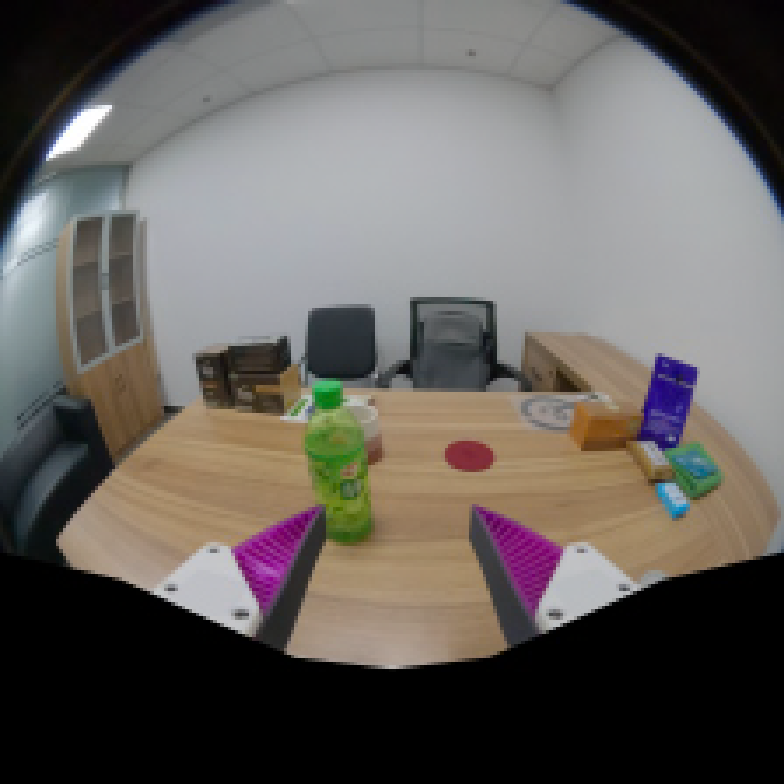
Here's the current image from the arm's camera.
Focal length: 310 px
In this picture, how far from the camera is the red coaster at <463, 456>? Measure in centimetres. ~50.6 centimetres
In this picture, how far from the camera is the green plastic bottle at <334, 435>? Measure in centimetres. ~28.5 centimetres
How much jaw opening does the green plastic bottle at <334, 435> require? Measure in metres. ~0.061 metres
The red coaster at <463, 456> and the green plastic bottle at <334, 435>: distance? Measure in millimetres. ~291 millimetres
